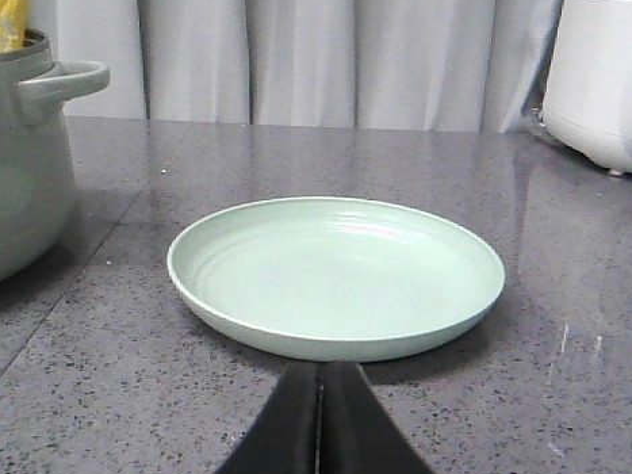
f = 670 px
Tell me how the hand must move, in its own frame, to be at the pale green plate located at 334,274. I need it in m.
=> right by 0.012, then down by 0.099, then forward by 0.289
